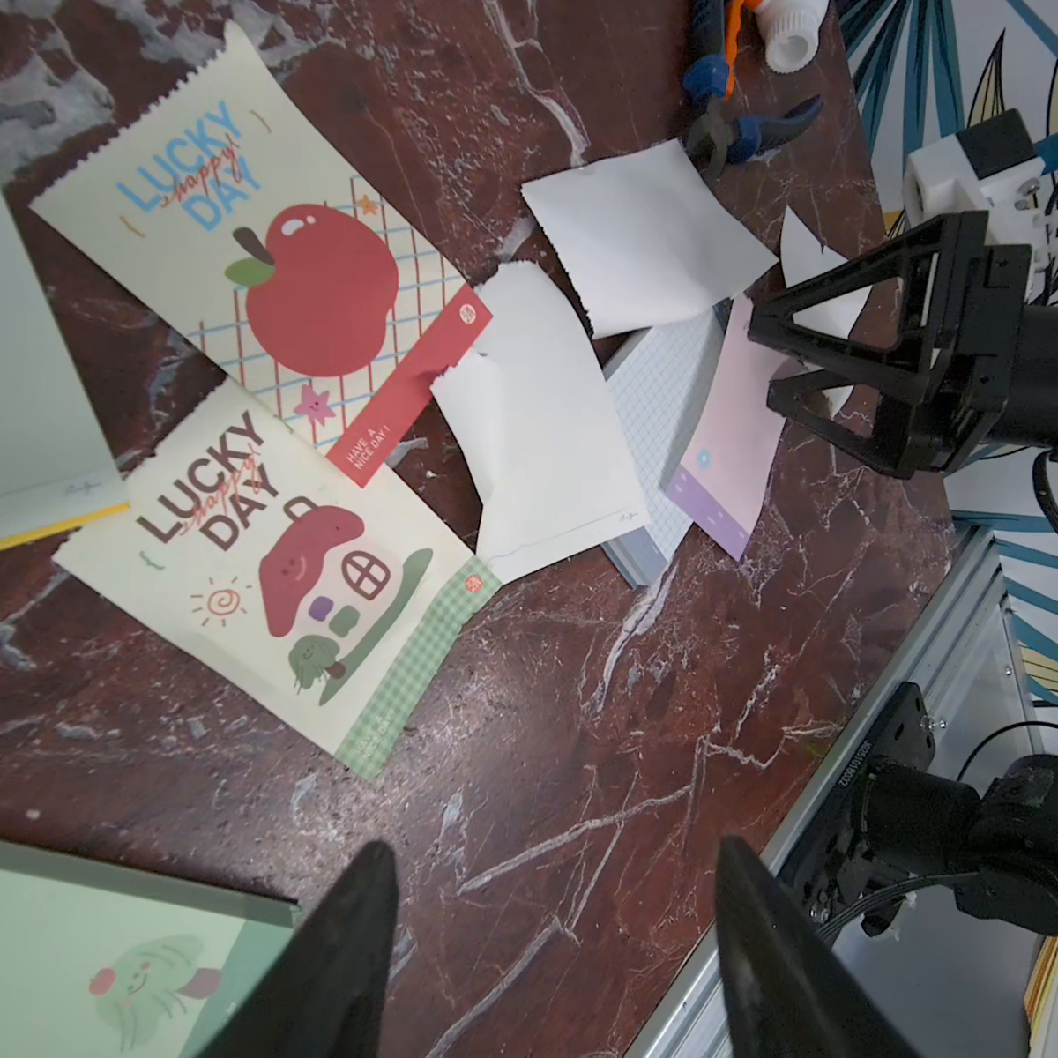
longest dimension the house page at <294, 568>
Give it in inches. 4.8 inches.
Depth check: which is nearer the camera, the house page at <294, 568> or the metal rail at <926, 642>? The house page.
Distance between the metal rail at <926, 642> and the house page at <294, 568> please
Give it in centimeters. 51.6 centimeters.
